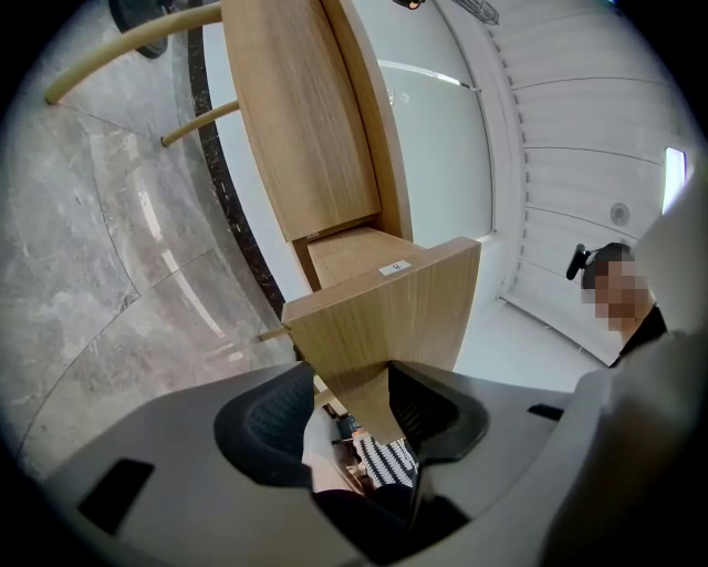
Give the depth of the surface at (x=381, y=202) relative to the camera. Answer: around 0.19 m
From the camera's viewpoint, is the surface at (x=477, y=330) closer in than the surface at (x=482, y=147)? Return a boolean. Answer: false
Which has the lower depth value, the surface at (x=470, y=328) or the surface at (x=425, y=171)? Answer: the surface at (x=425, y=171)
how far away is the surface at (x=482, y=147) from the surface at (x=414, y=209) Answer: around 1.42 m
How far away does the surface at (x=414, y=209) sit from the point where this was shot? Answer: around 1.41 m
